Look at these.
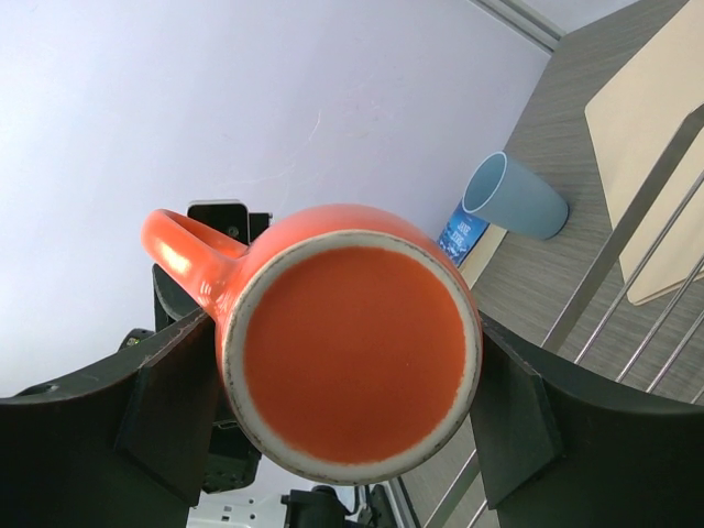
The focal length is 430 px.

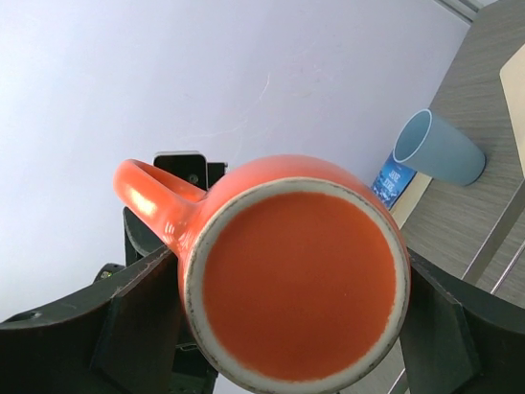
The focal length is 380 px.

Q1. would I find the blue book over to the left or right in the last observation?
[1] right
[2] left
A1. 1

